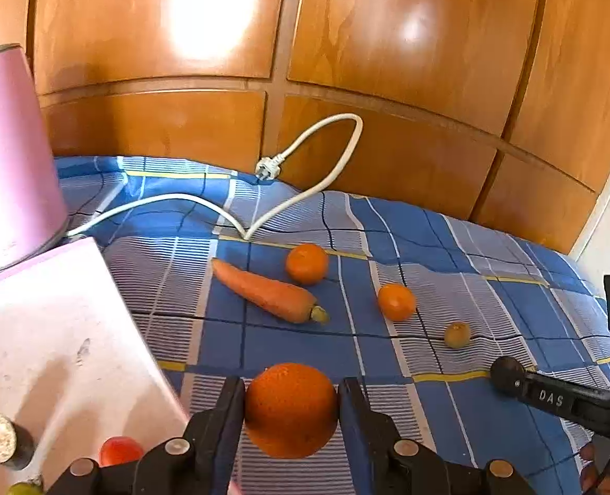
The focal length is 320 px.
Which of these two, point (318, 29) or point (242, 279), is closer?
point (242, 279)

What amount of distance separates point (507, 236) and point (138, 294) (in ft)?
1.968

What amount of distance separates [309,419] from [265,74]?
1.359 feet

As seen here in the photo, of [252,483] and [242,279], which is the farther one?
[242,279]

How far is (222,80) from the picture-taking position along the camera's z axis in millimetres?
386

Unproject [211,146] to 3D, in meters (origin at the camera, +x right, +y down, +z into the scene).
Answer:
(-0.130, -0.147, 0.432)

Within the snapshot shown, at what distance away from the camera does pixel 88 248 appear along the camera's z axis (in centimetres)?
25.4

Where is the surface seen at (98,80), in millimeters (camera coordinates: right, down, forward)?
(-280, -251, 344)

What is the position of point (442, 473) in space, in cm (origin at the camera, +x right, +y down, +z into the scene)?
(3.3, 5.1, 5.7)

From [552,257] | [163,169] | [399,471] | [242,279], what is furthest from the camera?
[552,257]

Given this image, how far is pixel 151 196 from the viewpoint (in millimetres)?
403

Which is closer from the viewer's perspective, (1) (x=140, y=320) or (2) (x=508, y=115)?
(1) (x=140, y=320)

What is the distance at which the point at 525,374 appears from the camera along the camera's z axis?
0.193 m

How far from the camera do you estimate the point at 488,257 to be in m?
0.438

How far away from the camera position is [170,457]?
6.0 cm

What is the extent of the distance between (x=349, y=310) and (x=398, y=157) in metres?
0.287

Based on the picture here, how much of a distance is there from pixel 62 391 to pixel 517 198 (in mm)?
714

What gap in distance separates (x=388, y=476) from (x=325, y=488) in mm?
127

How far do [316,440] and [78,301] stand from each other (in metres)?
0.241

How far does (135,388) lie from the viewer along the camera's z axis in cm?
17.8

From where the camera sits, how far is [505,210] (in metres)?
0.542

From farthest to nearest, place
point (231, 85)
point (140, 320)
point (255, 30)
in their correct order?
point (231, 85)
point (255, 30)
point (140, 320)

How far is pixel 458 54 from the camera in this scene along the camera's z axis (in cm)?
38.0
